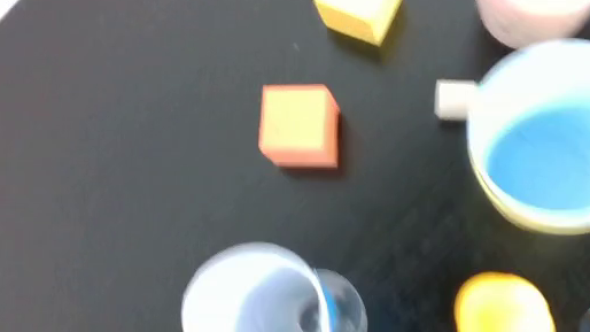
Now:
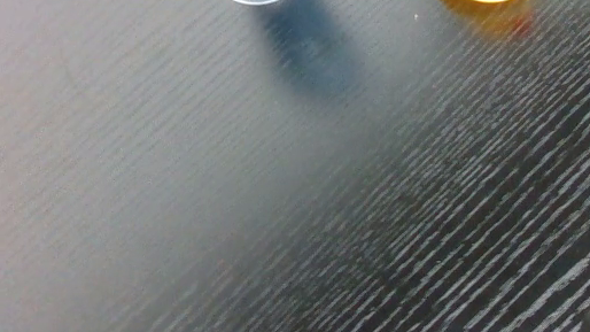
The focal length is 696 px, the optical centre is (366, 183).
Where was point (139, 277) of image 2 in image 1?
out of view
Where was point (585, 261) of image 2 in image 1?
out of view
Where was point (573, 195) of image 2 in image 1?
out of view
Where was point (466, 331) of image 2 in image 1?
out of view
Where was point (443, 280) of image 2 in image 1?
out of view
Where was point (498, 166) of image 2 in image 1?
out of view
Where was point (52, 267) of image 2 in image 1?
out of view
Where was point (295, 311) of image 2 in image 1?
out of view
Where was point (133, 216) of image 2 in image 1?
out of view
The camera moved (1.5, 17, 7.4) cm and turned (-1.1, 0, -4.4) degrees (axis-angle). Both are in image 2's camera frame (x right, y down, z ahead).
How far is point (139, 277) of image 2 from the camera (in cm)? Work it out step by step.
Match in image 1: out of view, so can't triangulate
Estimated depth ≈ 29.1 cm
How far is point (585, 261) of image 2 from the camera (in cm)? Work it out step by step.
Match in image 1: out of view, so can't triangulate
Estimated depth ≈ 27.4 cm
